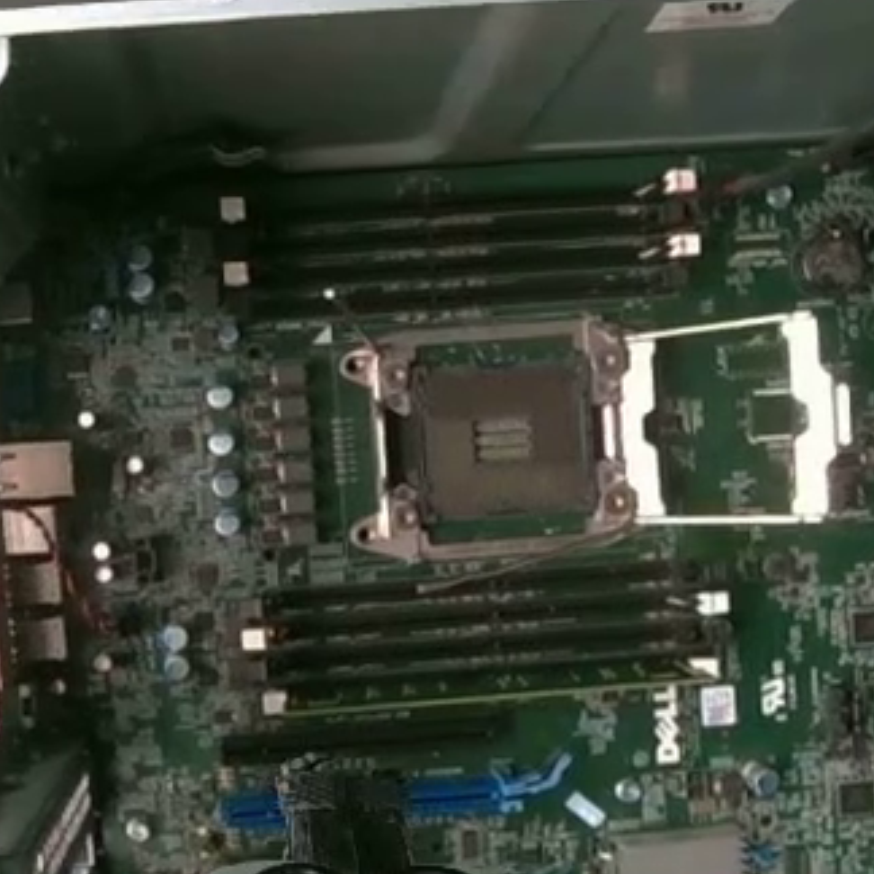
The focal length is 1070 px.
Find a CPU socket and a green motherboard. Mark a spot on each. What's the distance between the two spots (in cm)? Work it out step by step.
CPU socket: pixel (494, 416), depth: about 35.1 cm
Green motherboard: pixel (362, 408), depth: about 35.1 cm
Gap in the image plane: about 4.4 cm
Depth gap = 35.1 - 35.1 = 0.0 cm
Total distance = sqrt(gap in the image plane^2 + depth gap^2) = sqrt(4.4^2 + 0.0^2) = 4.4 cm
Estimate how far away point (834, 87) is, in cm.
30.1
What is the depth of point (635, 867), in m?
0.35
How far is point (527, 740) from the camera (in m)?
0.36
